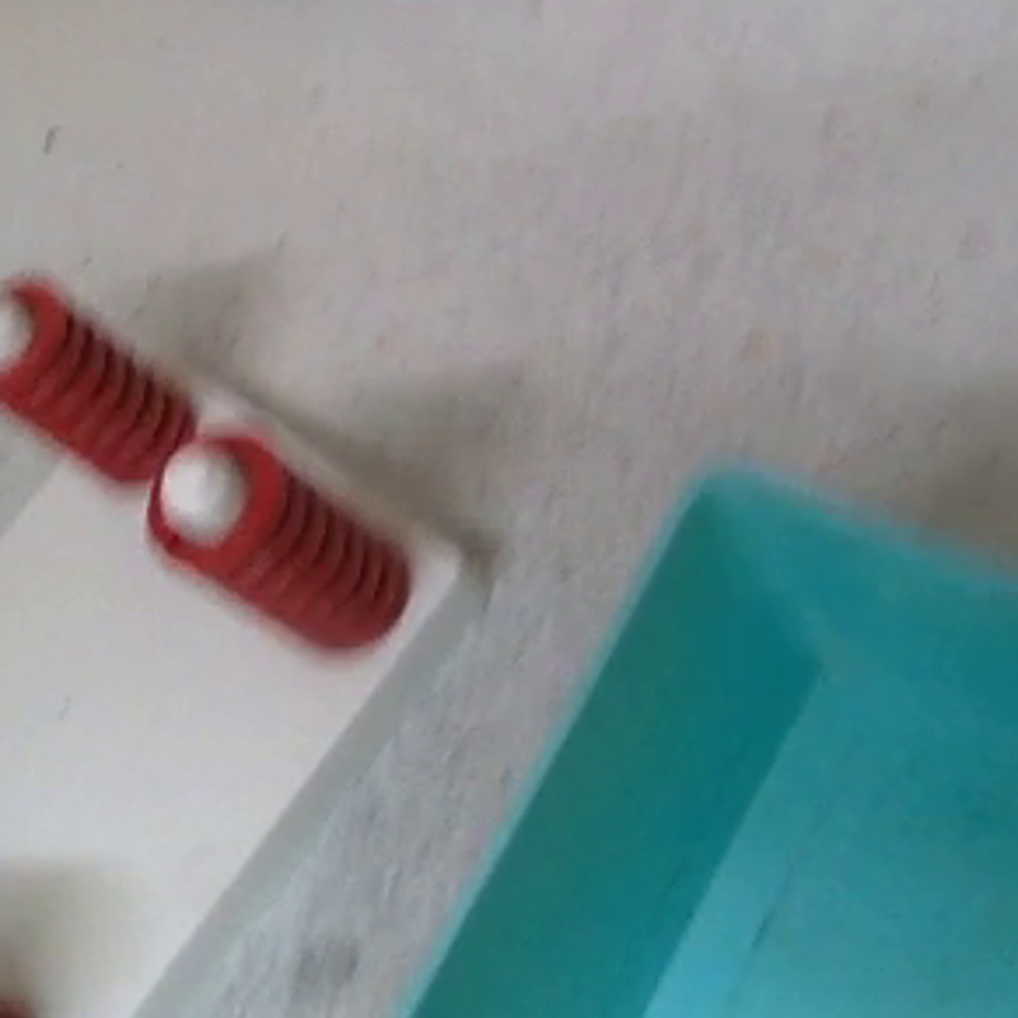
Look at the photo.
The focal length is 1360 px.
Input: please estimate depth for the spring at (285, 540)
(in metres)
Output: Maybe 0.251 m.
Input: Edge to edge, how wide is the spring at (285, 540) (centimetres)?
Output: I'd say 2.6 cm.
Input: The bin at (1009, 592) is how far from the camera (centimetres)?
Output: The bin at (1009, 592) sits about 18.6 cm away.
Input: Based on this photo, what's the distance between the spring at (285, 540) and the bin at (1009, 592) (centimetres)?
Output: Best guess: 13.1 cm.
